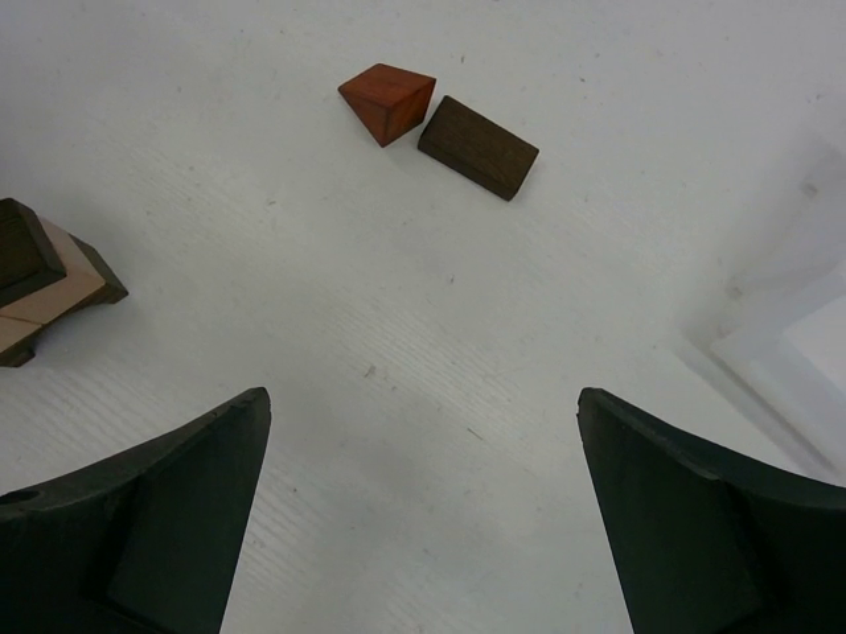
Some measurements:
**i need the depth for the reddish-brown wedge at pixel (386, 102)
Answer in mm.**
From where the picture was taken, the reddish-brown wedge at pixel (386, 102) is about 246 millimetres away.

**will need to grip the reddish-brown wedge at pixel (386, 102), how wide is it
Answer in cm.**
The width across the reddish-brown wedge at pixel (386, 102) works out to 4.1 centimetres.

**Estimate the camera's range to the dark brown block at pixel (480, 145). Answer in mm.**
Looking through the camera, the dark brown block at pixel (480, 145) is about 275 millimetres away.

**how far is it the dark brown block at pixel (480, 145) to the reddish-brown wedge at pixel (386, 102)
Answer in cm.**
The real-world distance between the dark brown block at pixel (480, 145) and the reddish-brown wedge at pixel (386, 102) is approximately 5.7 centimetres.

